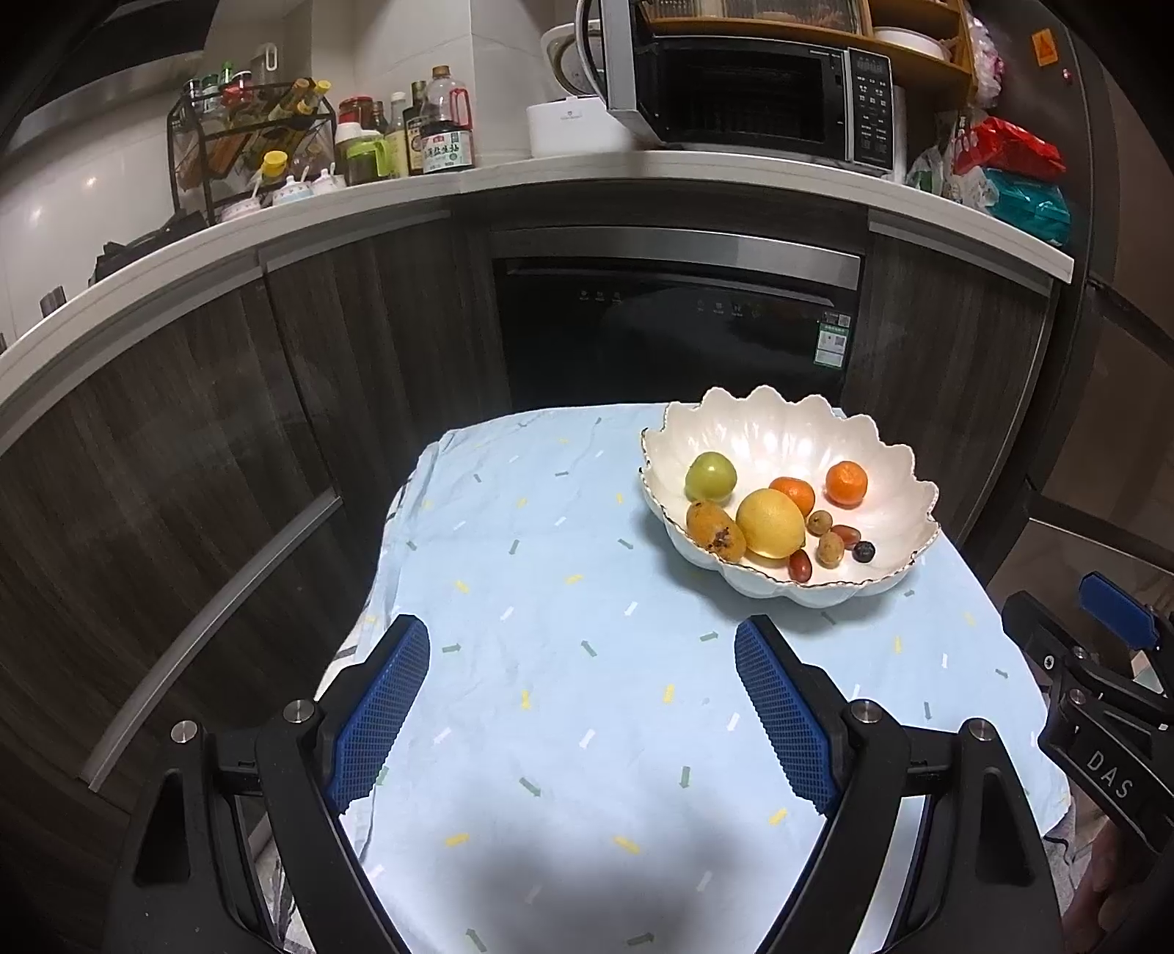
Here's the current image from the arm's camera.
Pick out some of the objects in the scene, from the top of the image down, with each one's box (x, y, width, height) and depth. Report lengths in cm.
white scalloped bowl: [641, 386, 298, 222], 46.5 cm
green round fruit: [685, 451, 52, 50], 39.3 cm
orange tangerine: [825, 461, 43, 46], 38.5 cm
orange tangerine: [769, 476, 46, 44], 37.0 cm
yellow lemon: [736, 488, 70, 71], 33.2 cm
brown spotted yellow fruit: [686, 500, 60, 63], 33.4 cm
small brown longan: [806, 510, 28, 28], 36.5 cm
small brown longan: [816, 531, 29, 38], 33.4 cm

